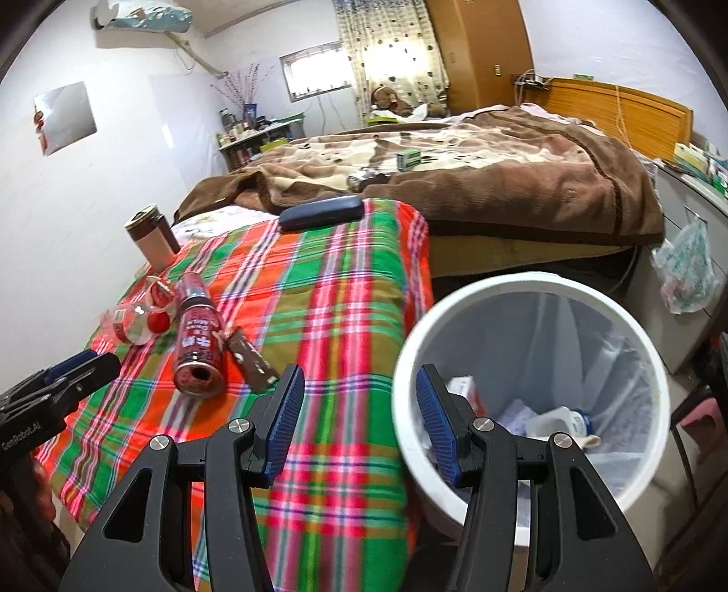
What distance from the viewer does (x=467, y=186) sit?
591mm

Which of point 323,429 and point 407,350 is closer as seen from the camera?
point 323,429

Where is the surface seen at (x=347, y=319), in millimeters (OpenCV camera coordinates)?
(-8, 16, 258)

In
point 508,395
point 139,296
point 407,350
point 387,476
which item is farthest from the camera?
point 139,296

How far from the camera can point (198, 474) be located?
0.201ft

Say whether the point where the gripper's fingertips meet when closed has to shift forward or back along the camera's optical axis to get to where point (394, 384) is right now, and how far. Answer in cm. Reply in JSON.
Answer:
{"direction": "forward", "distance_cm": 6.7}

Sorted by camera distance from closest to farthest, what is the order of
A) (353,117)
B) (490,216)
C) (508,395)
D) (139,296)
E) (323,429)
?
(323,429), (508,395), (139,296), (490,216), (353,117)

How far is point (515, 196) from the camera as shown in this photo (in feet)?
1.852

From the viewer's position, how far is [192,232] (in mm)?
737

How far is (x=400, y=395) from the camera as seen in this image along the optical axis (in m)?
0.188

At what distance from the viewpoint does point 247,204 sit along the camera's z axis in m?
0.868

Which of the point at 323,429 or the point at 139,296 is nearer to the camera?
the point at 323,429

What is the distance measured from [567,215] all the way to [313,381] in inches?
28.67

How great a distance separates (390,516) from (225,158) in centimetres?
279.2

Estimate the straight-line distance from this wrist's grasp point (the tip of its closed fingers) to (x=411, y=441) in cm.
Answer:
6.8

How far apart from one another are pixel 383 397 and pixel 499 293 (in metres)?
0.153

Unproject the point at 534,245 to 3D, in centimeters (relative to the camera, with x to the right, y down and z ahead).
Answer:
(46.8, -14.9, 62.1)

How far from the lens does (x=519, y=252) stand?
64.2 cm

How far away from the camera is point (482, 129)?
1201 millimetres

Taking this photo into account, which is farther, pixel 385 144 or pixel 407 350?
pixel 385 144

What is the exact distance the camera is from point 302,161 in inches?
41.85

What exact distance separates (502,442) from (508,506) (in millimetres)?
24

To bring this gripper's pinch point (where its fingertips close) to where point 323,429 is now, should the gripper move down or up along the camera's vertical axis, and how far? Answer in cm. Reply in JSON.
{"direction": "down", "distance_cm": 5.3}

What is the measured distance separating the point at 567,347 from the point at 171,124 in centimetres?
241.1

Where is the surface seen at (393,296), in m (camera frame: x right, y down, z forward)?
(0.037, -0.006, 0.283)

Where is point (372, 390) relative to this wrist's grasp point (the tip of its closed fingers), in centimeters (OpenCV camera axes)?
(1.1, 2.8, 6.9)

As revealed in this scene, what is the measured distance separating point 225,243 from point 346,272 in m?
0.312
